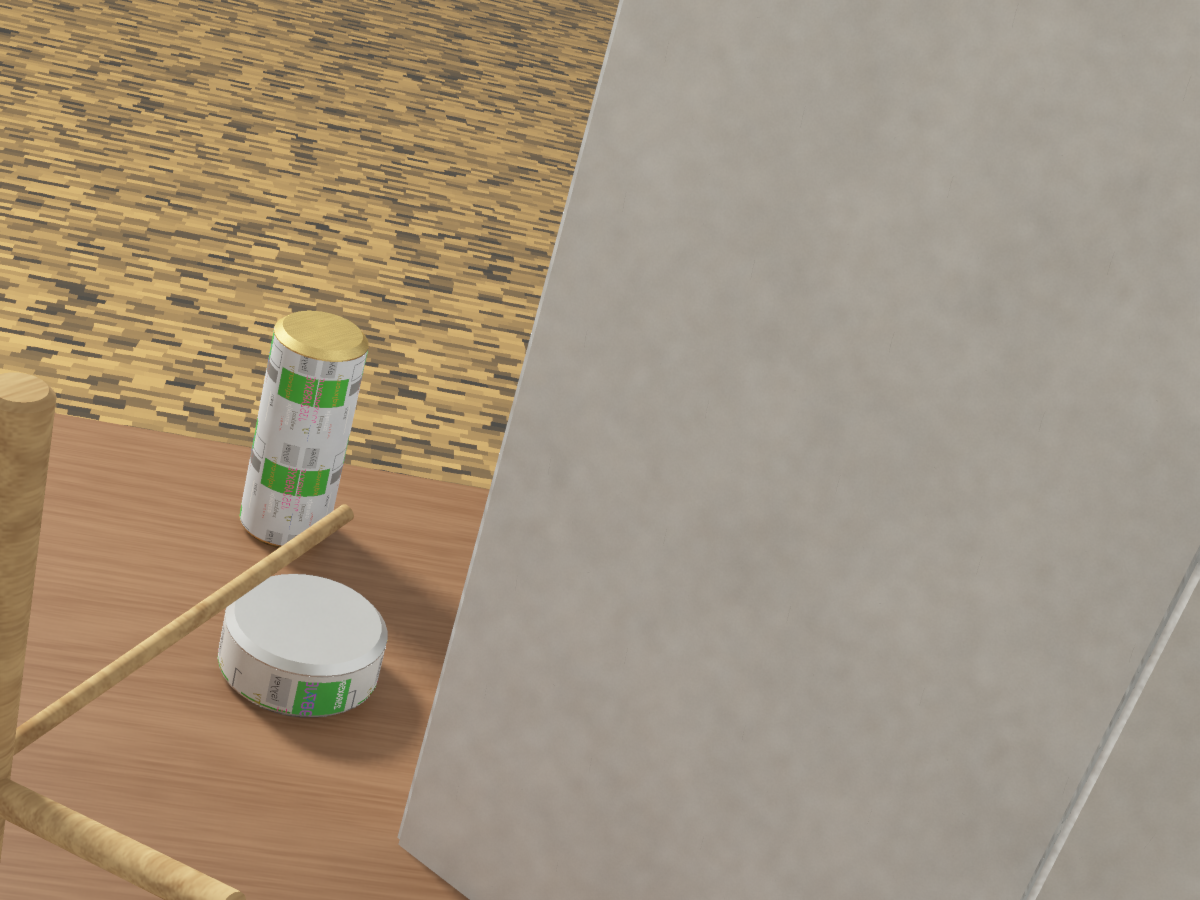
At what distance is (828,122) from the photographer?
0.616 m

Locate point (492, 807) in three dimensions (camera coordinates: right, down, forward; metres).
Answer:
(-0.049, 0.162, 0.808)

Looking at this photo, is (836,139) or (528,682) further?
(528,682)

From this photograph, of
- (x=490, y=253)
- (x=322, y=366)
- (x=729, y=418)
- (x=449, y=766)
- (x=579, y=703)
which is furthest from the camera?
(x=490, y=253)

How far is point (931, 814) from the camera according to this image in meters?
0.670

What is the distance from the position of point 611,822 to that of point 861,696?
149 millimetres

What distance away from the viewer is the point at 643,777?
750 mm

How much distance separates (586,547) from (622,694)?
65 mm

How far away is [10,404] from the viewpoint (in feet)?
1.447

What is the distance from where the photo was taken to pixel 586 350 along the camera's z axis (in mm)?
705

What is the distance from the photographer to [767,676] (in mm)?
697

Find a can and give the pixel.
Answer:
(302, 646)

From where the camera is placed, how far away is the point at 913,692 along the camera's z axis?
65.9 cm

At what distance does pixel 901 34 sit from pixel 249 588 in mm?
282

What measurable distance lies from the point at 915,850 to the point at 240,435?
2164 mm

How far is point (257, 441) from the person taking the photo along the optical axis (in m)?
1.013

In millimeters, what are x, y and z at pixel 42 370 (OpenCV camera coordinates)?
(-859, -123, 2744)

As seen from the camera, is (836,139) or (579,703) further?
(579,703)
